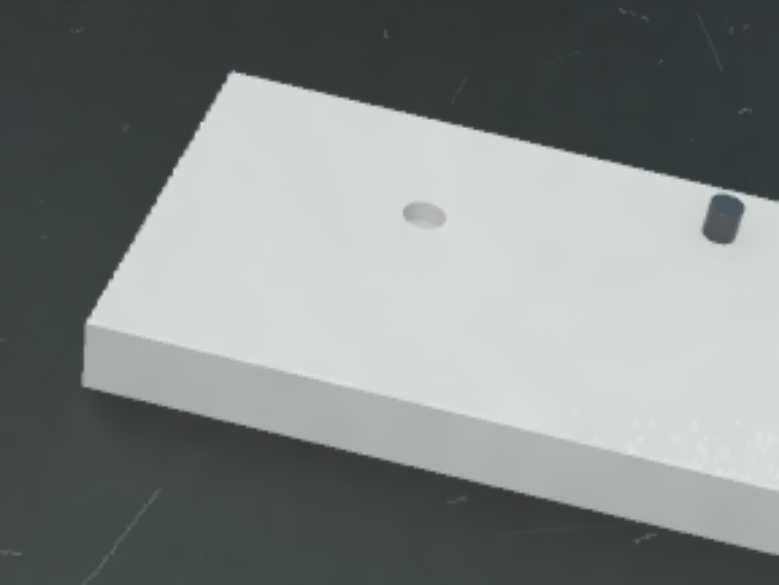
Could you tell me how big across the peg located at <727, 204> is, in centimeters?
Around 0.7 centimetres.
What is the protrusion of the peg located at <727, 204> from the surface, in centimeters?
Around 0.7 centimetres.
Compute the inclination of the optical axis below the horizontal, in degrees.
Around 39 degrees.
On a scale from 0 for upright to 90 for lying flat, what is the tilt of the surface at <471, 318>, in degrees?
Around 90 degrees.
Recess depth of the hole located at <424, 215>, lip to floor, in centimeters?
Around 0.4 centimetres.
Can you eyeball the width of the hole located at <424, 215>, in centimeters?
Around 0.8 centimetres.
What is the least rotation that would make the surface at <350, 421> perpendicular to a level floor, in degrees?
Around 0 degrees.
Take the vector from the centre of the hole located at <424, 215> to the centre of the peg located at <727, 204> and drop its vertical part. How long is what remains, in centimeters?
Around 5.7 centimetres.
